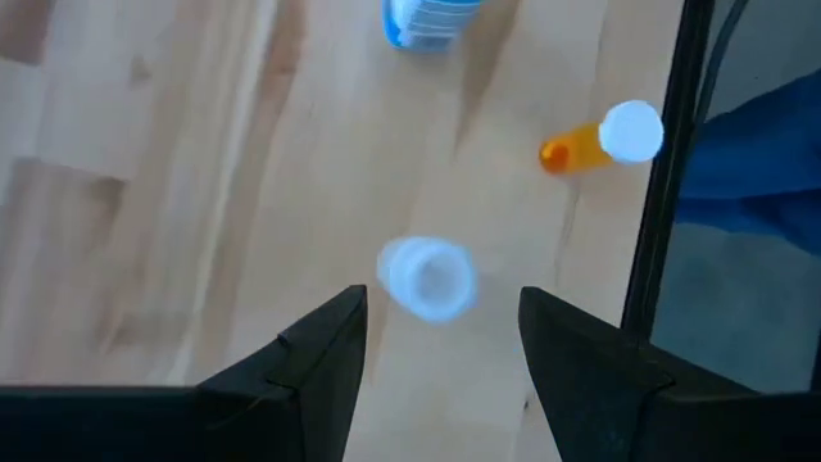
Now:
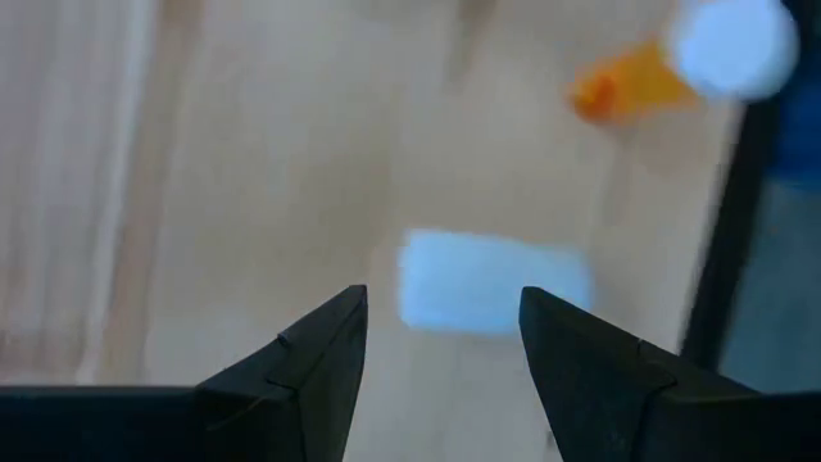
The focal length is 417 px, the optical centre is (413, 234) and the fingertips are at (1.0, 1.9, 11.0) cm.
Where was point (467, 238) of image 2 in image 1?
[464, 253]
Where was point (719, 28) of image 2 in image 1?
[626, 123]
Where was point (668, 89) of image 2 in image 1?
[601, 157]
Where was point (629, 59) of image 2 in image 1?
[577, 134]
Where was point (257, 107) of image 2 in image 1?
[323, 157]
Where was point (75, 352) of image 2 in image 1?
[179, 332]
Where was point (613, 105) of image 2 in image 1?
[567, 164]
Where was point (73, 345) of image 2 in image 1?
[179, 327]
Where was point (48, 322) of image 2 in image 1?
[162, 308]
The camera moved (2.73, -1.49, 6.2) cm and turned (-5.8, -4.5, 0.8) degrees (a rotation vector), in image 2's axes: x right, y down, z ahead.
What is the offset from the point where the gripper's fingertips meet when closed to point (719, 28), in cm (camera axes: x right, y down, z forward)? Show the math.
Same point in image 1: (626, 123)
Lens distortion: small
Corrected for the turn = (626, 123) rotated by (5.8, 4.5, -0.8) degrees = (675, 67)
Disparity in x = 675 - 719 = -44 px
Pixels from centre = 675 - 413 = 262 px
Depth = (focal length * move right - pixels from centre * move ahead) / disparity = (417 * 2.73 - 262 * 6.2) / (-44) = (1138.41 - 1624.4) / (-44) = -485.99 / (-44) = 11.0 cm
Right of the camera ~ 8.2 cm
Down from the camera ~ -5.6 cm
Offset = (right, down, depth) - fingertips = (8.2, -5.6, 11.0) - (1.0, 1.9, 11.0) = (7.2, -7.5, 0.0) cm
Between the fingers? no
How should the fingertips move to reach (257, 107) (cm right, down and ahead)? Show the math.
Same point in image 1: (323, 157)
Lens distortion: small
Corrected for the turn = (323, 157) rotated by (5.8, 4.5, -0.8) degrees = (354, 115)
Disparity in x = 354 - 257 = 97 px
Pixels from centre = 354 - 413 = -59 px
Depth = (focal length * move right - pixels from centre * move ahead) / disparity = (417 * 2.73 - (-59) * 6.2) / 97 = (1138.41 - (-365.8)) / 97 = 1504.21 / 97 = 15.5 cm
Right of the camera = (x - centre x) * depth / focal length = (257 - 413) * 15.5 / 417 = -5.8 cm
Down from the camera = (y - centre y) * depth / focal length = (107 - 234) * 15.5 / 417 = -4.7 cm
Offset = (right, down, depth) - fingertips = (-5.8, -4.7, 15.5) - (1.0, 1.9, 11.0) = (-6.8, -6.6, 4.5) cm
Between the fingers? no
